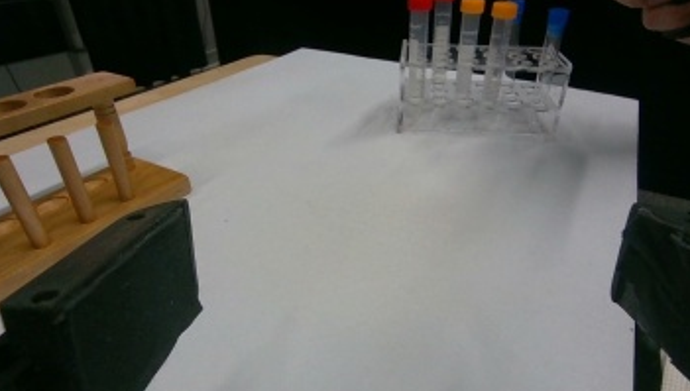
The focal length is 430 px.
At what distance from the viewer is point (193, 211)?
12.60 inches

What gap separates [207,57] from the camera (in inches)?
107.46

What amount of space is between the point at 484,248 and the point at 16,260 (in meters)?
0.282

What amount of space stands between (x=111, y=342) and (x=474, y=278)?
8.74 inches

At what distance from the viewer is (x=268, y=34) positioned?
1492 millimetres

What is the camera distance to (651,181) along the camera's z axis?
115.9 centimetres

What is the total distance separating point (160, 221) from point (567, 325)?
0.218 meters

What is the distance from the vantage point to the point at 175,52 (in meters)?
2.500

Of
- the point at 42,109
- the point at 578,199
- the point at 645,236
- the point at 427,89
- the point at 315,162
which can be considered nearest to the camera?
the point at 645,236

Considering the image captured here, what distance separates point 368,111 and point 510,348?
13.03 inches

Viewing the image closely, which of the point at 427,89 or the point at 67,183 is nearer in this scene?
the point at 67,183

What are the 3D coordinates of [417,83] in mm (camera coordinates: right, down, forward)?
(71, -108, 410)

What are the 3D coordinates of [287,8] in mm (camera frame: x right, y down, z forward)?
(-183, -605, 1397)

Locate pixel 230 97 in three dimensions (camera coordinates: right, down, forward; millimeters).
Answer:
(-138, -120, 528)

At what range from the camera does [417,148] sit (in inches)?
15.87

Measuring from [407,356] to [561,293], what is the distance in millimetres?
102

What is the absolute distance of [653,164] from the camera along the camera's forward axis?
1118 millimetres

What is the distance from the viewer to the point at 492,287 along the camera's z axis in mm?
246

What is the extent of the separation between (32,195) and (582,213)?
421mm

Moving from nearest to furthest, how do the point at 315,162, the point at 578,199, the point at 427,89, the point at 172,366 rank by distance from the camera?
1. the point at 172,366
2. the point at 578,199
3. the point at 315,162
4. the point at 427,89

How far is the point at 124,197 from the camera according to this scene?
0.993 ft

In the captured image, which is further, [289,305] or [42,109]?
[42,109]

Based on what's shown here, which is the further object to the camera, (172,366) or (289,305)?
(289,305)
